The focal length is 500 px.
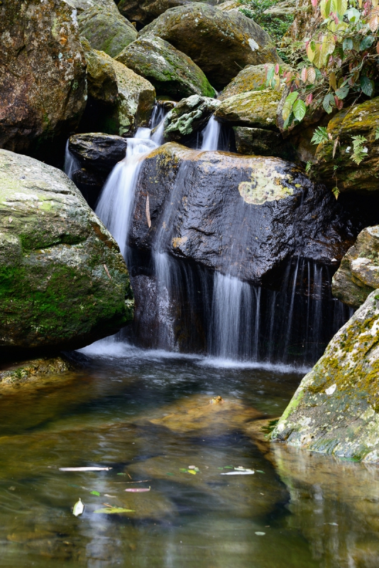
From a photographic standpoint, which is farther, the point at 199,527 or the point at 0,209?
the point at 0,209

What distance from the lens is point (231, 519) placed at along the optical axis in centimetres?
240

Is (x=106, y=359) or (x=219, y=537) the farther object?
(x=106, y=359)

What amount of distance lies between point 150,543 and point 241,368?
15.5 feet

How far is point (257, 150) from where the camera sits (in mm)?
8047

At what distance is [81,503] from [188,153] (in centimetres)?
624

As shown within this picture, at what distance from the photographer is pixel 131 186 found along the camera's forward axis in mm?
8266

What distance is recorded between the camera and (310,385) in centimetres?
374

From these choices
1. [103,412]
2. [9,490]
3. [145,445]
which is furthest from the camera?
[103,412]

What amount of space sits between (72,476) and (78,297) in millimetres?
3077

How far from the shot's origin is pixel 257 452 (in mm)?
3445

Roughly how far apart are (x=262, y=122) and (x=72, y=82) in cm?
315

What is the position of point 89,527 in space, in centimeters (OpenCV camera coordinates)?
(-45, 110, 224)

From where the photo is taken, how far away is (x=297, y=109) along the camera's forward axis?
6008 mm

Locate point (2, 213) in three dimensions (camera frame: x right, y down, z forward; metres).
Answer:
(-2.01, -0.76, 5.34)

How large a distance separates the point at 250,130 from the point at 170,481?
251 inches

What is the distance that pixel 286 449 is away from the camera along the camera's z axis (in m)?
3.49

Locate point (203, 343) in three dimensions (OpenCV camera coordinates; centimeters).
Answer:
(22, 92, 774)

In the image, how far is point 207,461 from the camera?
3.25m

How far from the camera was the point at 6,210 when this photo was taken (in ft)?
17.6

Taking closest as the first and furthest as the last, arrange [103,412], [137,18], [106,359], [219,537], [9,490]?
[219,537]
[9,490]
[103,412]
[106,359]
[137,18]

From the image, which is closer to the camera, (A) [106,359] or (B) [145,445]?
(B) [145,445]

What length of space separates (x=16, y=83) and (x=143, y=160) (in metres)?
2.24
